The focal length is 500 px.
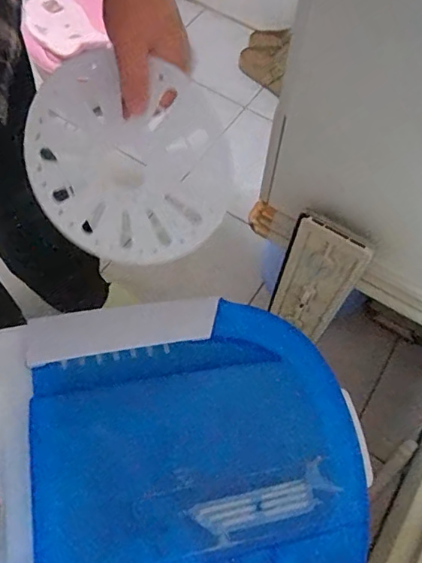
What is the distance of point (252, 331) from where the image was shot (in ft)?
1.468

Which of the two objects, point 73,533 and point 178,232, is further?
point 178,232

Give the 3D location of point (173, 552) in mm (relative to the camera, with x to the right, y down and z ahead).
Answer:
(-27, 197, 363)

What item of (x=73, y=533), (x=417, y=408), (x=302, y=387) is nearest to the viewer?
(x=73, y=533)

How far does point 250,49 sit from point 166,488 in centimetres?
125.0

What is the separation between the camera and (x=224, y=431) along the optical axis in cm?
40.7

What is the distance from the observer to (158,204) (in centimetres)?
44.0

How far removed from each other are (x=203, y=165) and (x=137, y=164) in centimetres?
5.8

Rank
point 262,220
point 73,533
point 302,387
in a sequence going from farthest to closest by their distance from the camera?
point 262,220 > point 302,387 > point 73,533

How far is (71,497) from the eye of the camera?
38.3cm

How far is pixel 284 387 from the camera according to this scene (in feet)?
1.399

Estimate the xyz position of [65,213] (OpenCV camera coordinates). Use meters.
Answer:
(-0.133, -0.063, 0.458)

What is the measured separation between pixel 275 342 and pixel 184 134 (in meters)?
0.196

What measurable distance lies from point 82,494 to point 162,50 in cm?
34.3

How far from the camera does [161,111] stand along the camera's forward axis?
0.400 meters

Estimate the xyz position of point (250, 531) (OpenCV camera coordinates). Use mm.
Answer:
(30, 186, 370)

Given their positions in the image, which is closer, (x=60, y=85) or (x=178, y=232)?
(x=60, y=85)

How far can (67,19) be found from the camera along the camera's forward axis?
3.847 feet

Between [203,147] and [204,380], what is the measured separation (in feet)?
0.642

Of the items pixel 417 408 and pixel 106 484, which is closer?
pixel 106 484

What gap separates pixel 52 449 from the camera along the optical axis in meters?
0.395

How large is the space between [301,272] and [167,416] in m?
0.420

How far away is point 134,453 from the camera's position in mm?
400
